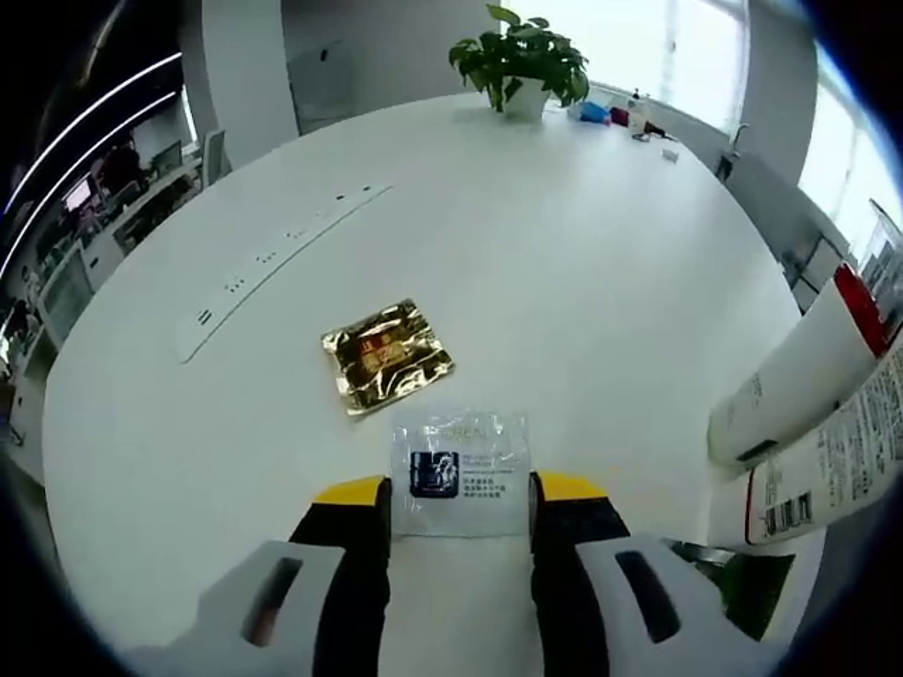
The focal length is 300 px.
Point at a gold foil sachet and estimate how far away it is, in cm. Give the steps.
Location: (383, 354)
Edge pixels: (336, 378), (434, 335)
Apparent size = √((434 - 336)² + (378 - 335)²) = 107 px
Actual size ≈ 6.3 cm
Depth = focal length × actual size / apparent size = 300 × 6.3 / 107 = 17.7 cm
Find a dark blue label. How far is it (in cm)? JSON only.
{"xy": [435, 476], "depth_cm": 12.8}
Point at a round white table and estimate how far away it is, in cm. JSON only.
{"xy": [591, 267], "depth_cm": 21.9}
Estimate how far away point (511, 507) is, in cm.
11.8
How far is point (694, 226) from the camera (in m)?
0.29
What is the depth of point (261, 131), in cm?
164.1
